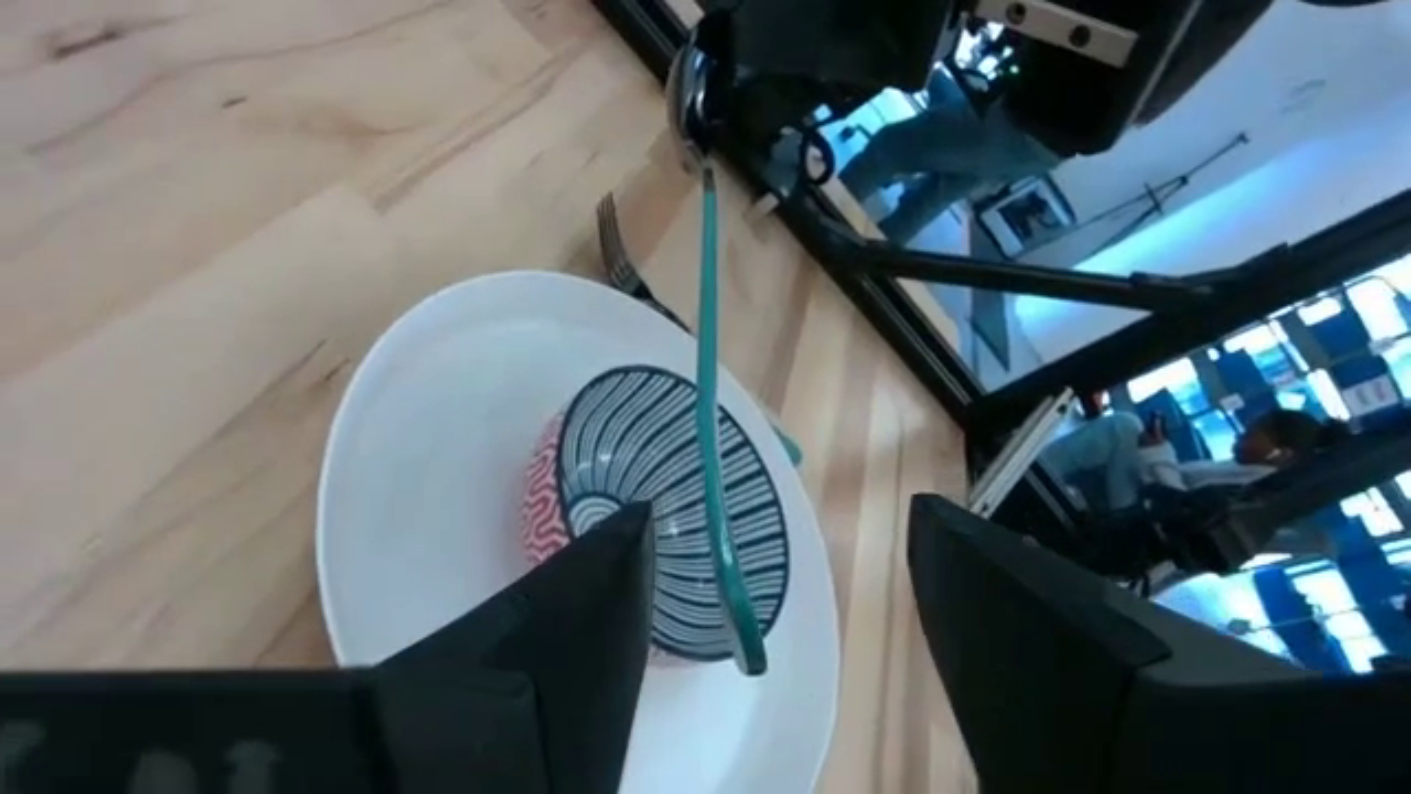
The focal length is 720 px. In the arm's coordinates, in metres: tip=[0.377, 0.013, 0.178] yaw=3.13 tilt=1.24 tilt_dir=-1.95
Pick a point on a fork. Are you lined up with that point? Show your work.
Fork: at (625, 265)
Going straight down, the gripper lands at: (302, 764)
Gap right in the picture ~ 0.071 m
Gap up in the picture ~ 0.279 m
Picture right, in the arm's axes = (cos(yaw), sin(yaw)) = (cos(3.13), sin(3.13)) = (-1.000, 0.012)
Picture up, in the arm's axes = (-sin(yaw), cos(yaw)) = (-0.012, -1.000)
Move = gap right * picture right + gap up * picture up = 0.071 * (-1.000, 0.012) + 0.279 * (-0.012, -1.000) = (-0.074, -0.278) m
Goal = tip + move = (0.377, 0.013) + (-0.074, -0.278) = (0.303, -0.265) m
Length of the move = sqrt((-0.074)**2 + (-0.278)**2) = 0.288 m
Lined up (within 0.02 m)? 0.288 >= 0.02, so no
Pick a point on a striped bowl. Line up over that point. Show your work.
Striped bowl: at (614, 451)
Going straight down, the gripper lands at: (302, 764)
Gap right in the picture ~ 0.068 m
Gap up in the picture ~ 0.133 m
Picture right, in the arm's axes = (cos(yaw), sin(yaw)) = (cos(3.13), sin(3.13)) = (-1.000, 0.012)
Picture up, in the arm's axes = (-sin(yaw), cos(yaw)) = (-0.012, -1.000)
Move = gap right * picture right + gap up * picture up = 0.068 * (-1.000, 0.012) + 0.133 * (-0.012, -1.000) = (-0.070, -0.132) m
Goal = tip + move = (0.377, 0.013) + (-0.070, -0.132) = (0.307, -0.119) m
Length of the move = sqrt((-0.070)**2 + (-0.132)**2) = 0.149 m
Lined up already (within 0.02 m)? 0.149 >= 0.02, so no
